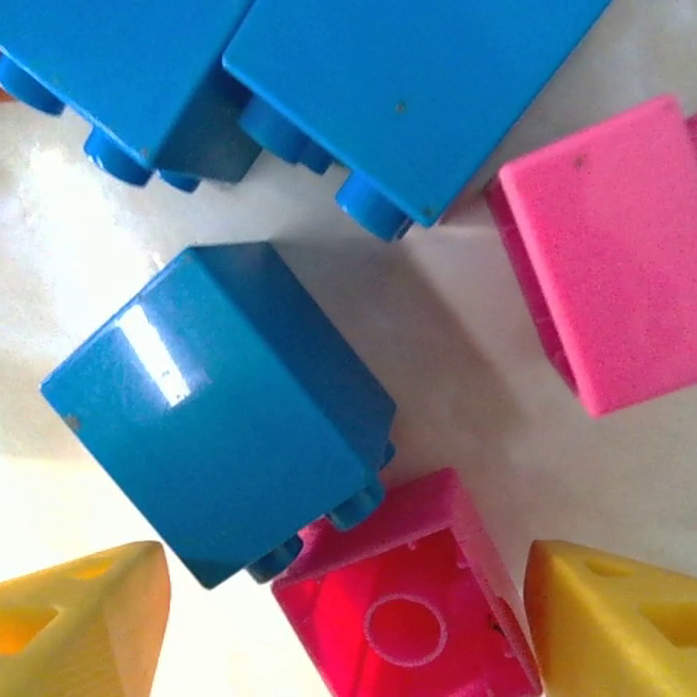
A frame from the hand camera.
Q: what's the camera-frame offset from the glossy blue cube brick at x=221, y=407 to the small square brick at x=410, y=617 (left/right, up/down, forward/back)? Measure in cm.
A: Right by 2.6 centimeters; down by 3.4 centimeters; forward by 1.3 centimeters.
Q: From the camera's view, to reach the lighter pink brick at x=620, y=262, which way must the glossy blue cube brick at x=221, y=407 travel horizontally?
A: Right.
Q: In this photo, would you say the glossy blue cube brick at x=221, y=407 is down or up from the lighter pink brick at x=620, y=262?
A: Down.
